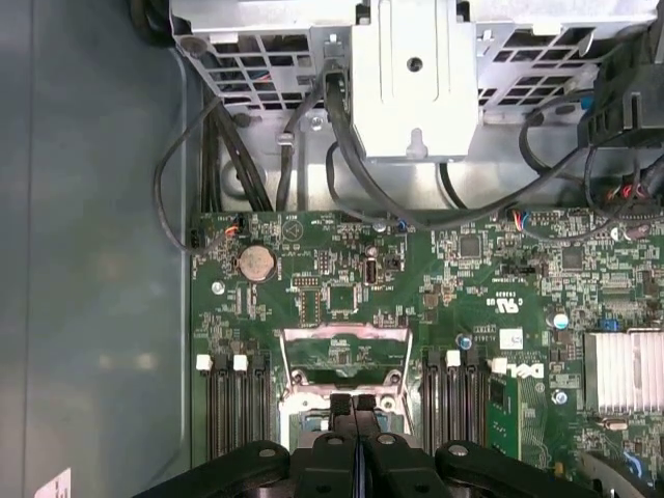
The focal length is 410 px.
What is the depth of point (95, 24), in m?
0.155
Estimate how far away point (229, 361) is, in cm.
23.2
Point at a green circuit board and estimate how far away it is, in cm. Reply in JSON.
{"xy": [339, 298], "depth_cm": 23.8}
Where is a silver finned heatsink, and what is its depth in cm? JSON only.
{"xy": [624, 362], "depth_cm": 22.1}
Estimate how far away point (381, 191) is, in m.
0.186
